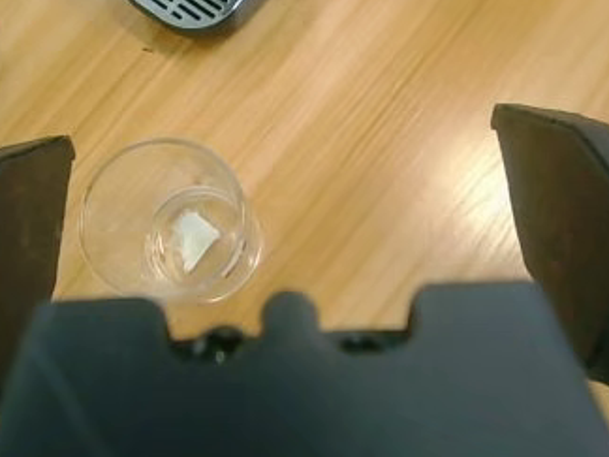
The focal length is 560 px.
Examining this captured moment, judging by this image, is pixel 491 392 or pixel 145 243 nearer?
pixel 491 392

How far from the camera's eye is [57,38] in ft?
1.125

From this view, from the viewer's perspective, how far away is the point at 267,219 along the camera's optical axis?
31.8 cm

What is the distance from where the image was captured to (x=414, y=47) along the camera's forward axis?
0.330 metres

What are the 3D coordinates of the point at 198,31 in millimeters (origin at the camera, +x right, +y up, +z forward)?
(-62, 115, 314)

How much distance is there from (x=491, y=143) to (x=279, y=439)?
0.299 metres

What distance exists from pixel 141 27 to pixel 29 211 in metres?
0.276

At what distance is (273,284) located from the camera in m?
0.311

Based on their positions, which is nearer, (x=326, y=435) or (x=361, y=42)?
(x=326, y=435)

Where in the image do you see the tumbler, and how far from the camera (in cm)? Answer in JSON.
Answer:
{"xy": [170, 239], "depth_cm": 31.9}

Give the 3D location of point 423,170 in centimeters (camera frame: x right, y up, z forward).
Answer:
(6.8, 3.3, 31.8)

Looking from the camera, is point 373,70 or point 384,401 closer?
point 384,401

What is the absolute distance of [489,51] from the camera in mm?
327

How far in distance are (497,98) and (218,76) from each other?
0.166 m

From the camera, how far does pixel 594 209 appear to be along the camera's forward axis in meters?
0.089

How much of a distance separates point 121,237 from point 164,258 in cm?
2.9

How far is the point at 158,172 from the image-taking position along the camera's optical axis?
12.82 inches

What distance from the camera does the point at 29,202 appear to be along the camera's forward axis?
101 mm
